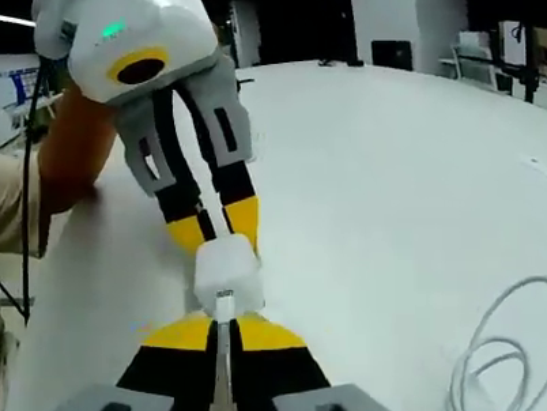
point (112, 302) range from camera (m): 0.171
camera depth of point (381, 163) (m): 0.331
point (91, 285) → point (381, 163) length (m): 0.325
